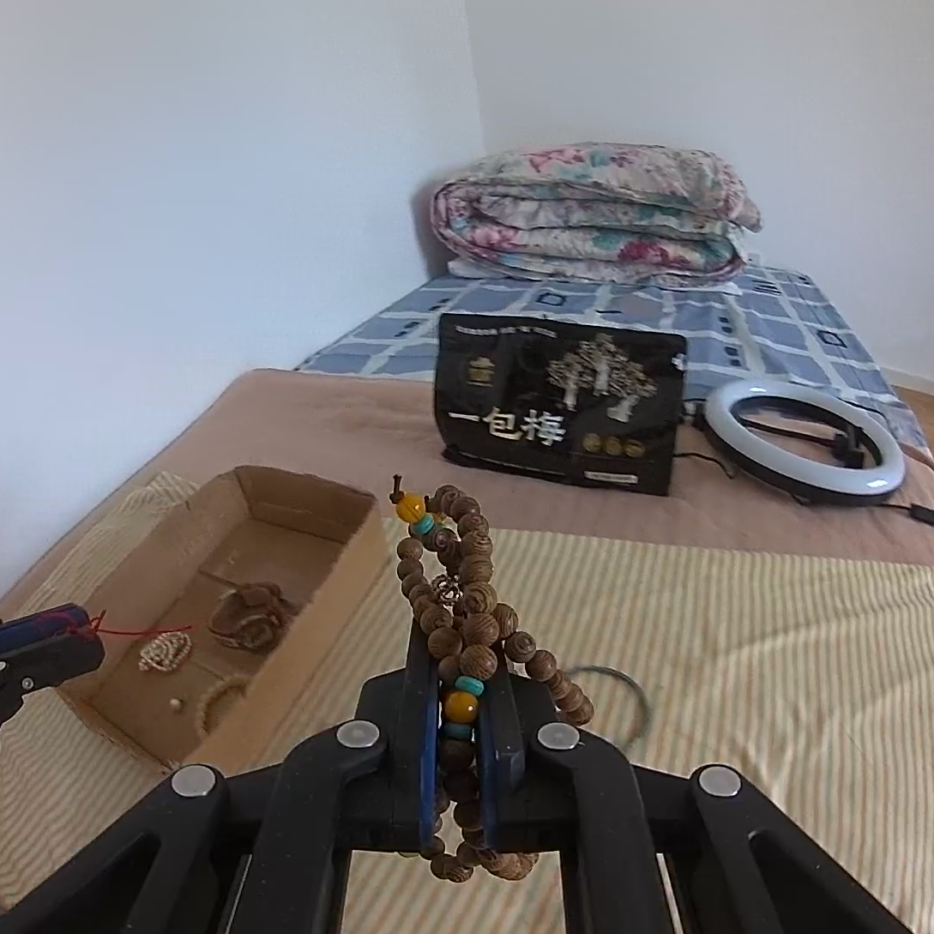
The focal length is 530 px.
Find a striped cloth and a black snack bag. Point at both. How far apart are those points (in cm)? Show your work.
Striped cloth: pixel (867, 693), depth ≈ 25.7 cm
Black snack bag: pixel (552, 399), depth ≈ 47.0 cm
Difference in the image plane ≈ 29.5 cm
Depth difference = 47.0 - 25.7 = 21.3 cm
Straight-line distance = √(difference in the image plane² + depth difference²) = √(29.5² + 21.3²) = 36.4 cm
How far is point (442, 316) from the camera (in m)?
0.48
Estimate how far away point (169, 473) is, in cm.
58.6
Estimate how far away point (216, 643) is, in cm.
36.9
